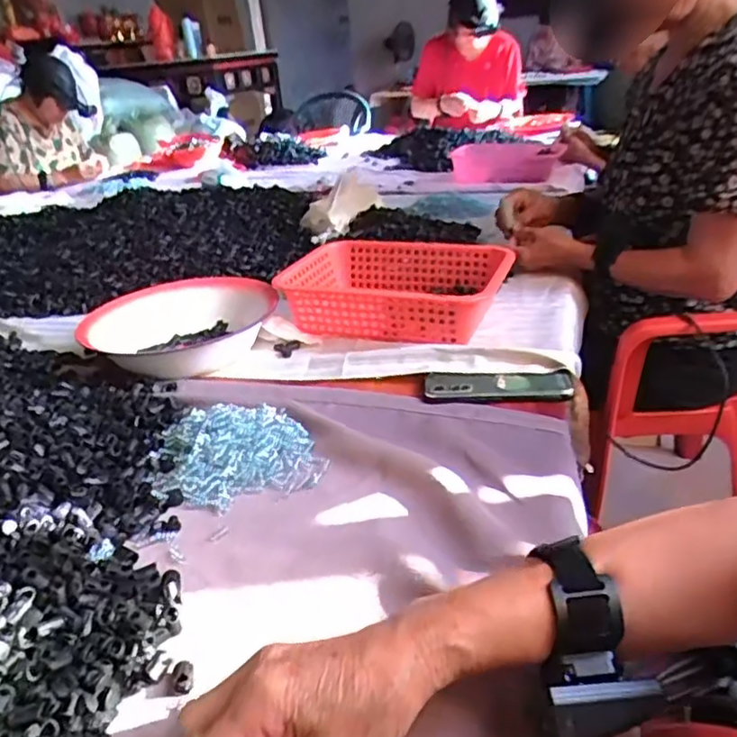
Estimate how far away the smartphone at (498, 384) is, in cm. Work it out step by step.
Edge pixels: (422, 390), (574, 385)
Physical span parallel to the image plane ≈ 16.9 cm
Apparent span = √((574 - 422)² + (390 - 385)²) = 152 px
Focal length ≈ 630 px
Distance = focal length × physical span / apparent span = 630 × 16.9 / 152 = 70.0 cm
